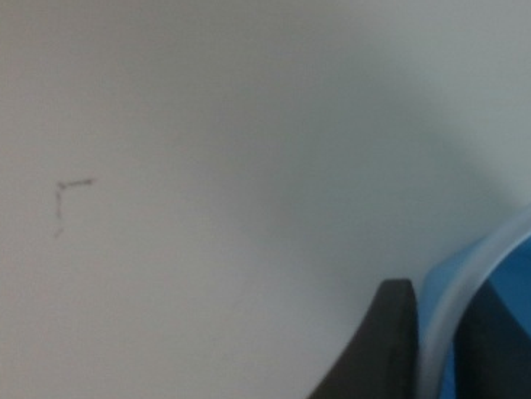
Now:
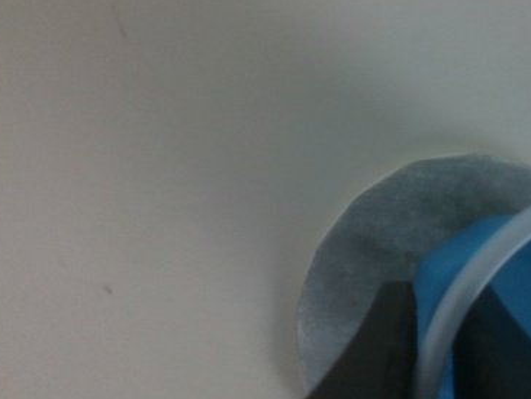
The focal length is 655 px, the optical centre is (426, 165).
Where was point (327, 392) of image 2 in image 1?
on the gripper
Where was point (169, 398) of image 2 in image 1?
out of view
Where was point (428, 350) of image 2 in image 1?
on the gripper
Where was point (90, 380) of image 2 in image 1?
out of view
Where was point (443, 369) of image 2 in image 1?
on the gripper
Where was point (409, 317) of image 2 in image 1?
on the gripper
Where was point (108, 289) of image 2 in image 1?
out of view
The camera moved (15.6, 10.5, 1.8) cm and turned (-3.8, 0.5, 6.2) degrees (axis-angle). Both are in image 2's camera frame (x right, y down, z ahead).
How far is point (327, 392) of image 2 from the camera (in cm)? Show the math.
In image 1: it moves with the camera, so can't triangulate
Depth by eye ≈ 8.1 cm
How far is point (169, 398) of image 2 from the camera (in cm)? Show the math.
In image 1: out of view, so can't triangulate
Depth by eye ≈ 16.3 cm
